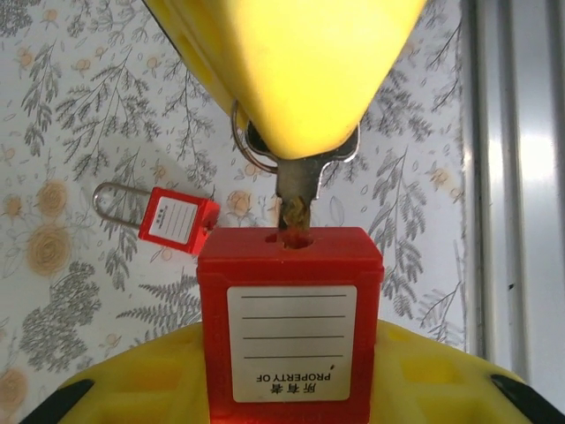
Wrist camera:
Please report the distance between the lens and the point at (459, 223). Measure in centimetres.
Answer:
21.8 centimetres.
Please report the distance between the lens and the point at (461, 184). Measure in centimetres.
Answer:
22.2 centimetres.
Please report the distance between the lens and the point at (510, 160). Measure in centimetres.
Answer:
21.8 centimetres.
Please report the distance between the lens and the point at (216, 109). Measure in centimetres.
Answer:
26.5 centimetres.
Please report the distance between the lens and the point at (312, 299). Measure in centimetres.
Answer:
7.1 centimetres.
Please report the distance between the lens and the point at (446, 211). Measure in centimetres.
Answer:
22.1 centimetres.
